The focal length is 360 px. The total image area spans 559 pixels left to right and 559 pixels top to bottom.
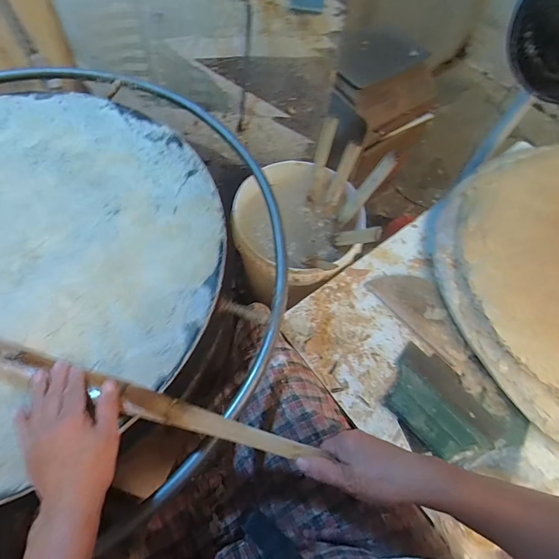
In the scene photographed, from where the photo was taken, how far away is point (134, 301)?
0.484 metres

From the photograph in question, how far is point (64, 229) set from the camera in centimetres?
52.7

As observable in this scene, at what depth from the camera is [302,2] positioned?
2.323 ft

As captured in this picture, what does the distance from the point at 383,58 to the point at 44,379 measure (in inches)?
52.91

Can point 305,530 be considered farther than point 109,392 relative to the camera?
Yes

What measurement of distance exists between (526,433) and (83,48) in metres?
1.155

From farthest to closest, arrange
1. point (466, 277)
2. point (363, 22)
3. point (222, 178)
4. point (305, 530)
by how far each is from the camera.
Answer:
1. point (363, 22)
2. point (222, 178)
3. point (466, 277)
4. point (305, 530)

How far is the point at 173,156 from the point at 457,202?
57.9 centimetres

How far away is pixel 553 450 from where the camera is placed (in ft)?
1.935

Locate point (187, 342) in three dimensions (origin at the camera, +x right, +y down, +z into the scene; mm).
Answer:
(-119, 81, 469)

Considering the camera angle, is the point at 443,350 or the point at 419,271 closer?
the point at 443,350

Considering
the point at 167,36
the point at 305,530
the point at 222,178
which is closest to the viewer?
the point at 305,530

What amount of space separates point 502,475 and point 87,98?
0.930 meters

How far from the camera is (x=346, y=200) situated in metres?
0.826

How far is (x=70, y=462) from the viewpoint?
13.60 inches

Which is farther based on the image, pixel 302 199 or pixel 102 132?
pixel 302 199

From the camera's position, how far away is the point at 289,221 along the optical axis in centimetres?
84.2

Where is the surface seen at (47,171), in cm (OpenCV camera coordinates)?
(-36.4, -17.0, 56.8)

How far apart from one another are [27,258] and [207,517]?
0.457 meters

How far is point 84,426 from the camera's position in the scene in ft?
1.193

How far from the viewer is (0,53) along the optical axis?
30.40 inches

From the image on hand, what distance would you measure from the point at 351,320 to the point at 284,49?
23.42 inches

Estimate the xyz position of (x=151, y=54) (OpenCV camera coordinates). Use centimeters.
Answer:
(-29.0, -50.7, 81.8)
